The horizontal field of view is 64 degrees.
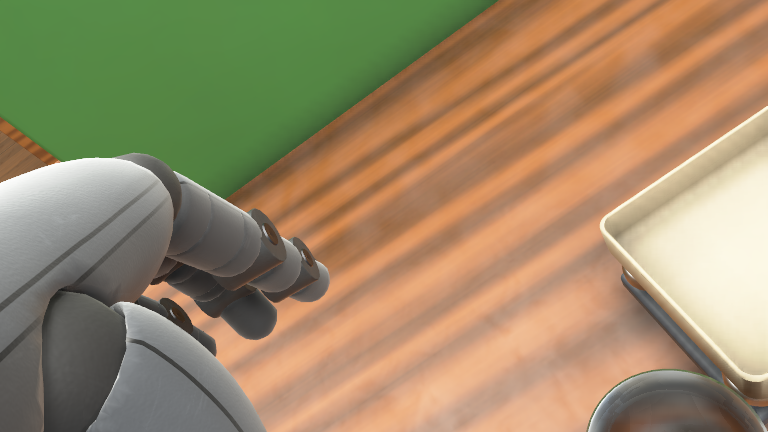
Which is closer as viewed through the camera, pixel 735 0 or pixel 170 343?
pixel 170 343

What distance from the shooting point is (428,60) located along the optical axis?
674 mm

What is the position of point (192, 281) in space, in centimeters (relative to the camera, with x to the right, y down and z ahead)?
(-5.9, 2.0, 19.1)

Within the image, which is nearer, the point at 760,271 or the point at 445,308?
the point at 760,271

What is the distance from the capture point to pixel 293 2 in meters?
0.60

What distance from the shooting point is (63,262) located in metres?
0.08

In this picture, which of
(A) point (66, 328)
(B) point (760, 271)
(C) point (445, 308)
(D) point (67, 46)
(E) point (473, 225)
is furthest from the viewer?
(D) point (67, 46)

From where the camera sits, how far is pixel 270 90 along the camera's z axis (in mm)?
645

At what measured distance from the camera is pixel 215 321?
60.0 cm

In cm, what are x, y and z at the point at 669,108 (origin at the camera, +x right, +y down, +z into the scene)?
(22.4, -8.4, 48.8)

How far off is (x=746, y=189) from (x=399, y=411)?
274 millimetres

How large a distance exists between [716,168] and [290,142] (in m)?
0.44

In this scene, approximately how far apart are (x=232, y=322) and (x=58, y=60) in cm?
45.6

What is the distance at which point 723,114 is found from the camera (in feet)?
1.51

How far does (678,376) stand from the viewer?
27.3 centimetres

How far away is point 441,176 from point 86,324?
19.52 inches

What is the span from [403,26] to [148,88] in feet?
0.87

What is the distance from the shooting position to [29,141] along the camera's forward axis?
254.6 centimetres

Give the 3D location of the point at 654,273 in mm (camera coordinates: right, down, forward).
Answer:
(166, 35, 382)

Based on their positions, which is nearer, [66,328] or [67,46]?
[66,328]

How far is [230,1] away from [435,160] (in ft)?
0.79

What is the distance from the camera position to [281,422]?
495mm

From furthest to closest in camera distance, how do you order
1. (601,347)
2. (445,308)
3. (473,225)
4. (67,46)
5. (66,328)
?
(67,46) → (473,225) → (445,308) → (601,347) → (66,328)
